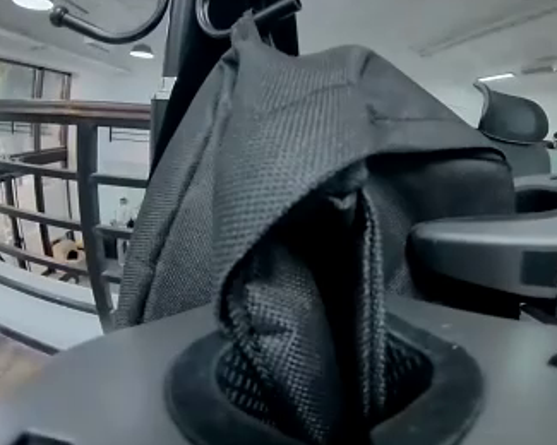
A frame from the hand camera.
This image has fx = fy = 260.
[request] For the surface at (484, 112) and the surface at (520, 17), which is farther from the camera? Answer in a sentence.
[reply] Comparing the surface at (484, 112) with the surface at (520, 17), the object at greater depth is the surface at (520, 17).
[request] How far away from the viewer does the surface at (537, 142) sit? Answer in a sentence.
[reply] From the viewpoint of this photo, the surface at (537, 142) is 0.573 m away.
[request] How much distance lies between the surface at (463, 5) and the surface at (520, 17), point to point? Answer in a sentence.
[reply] The straight-line distance between the surface at (463, 5) and the surface at (520, 17) is 1.031 m.
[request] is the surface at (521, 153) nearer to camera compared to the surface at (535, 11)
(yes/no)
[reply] yes
